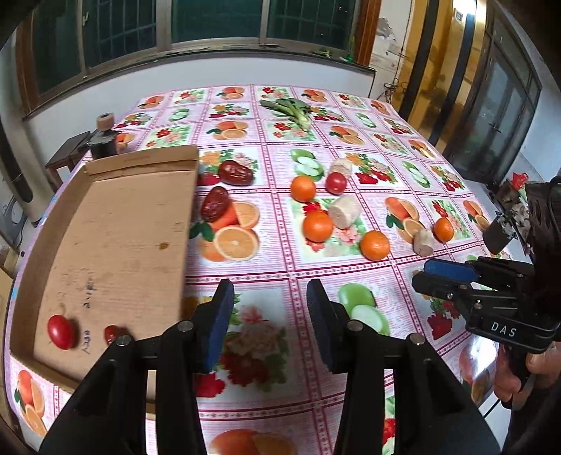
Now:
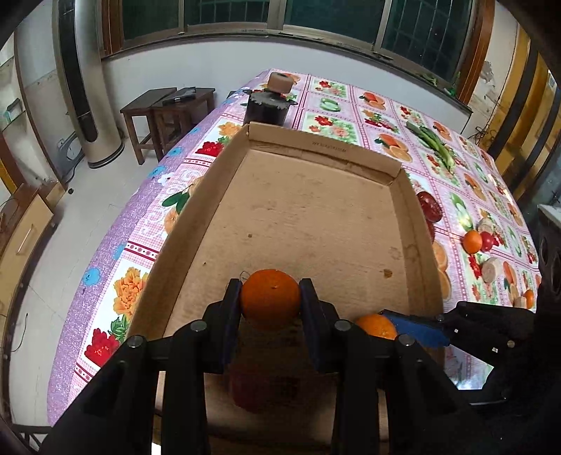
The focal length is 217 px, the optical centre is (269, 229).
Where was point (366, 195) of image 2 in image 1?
[166, 186]
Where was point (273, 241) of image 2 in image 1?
[87, 243]
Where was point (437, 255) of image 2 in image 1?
[242, 215]
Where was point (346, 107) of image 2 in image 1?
[196, 110]
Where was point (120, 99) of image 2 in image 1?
[45, 155]
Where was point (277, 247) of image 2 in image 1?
[88, 247]
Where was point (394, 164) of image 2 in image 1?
[190, 149]
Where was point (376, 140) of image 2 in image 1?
[209, 131]
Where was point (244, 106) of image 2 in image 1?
hidden
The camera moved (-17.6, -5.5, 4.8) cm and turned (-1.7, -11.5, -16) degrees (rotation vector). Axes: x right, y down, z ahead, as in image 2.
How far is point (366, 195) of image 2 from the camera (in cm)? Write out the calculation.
Same point in image 1: (166, 186)
Lens distortion: too large to triangulate
Depth ~ 23.5 cm
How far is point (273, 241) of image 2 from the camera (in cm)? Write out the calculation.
Same point in image 1: (87, 243)
Lens distortion: too large to triangulate
Depth ~ 18.2 cm
